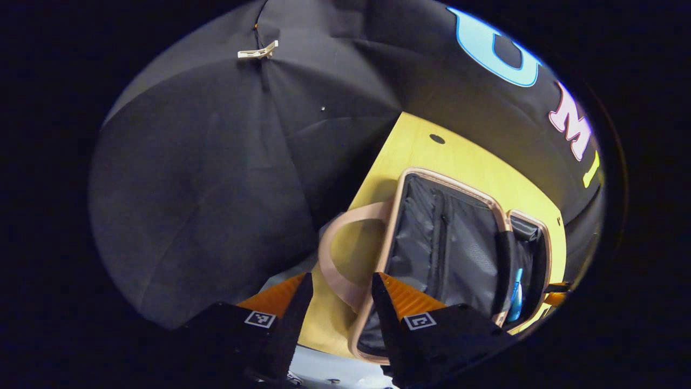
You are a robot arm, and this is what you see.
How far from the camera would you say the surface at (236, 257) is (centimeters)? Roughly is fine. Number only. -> 46
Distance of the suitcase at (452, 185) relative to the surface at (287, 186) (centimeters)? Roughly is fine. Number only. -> 41
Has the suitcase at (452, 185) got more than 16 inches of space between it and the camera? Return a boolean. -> false
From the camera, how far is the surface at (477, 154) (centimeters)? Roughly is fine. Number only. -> 46
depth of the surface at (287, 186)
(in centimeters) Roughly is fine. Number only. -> 47
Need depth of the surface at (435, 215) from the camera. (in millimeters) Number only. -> 239
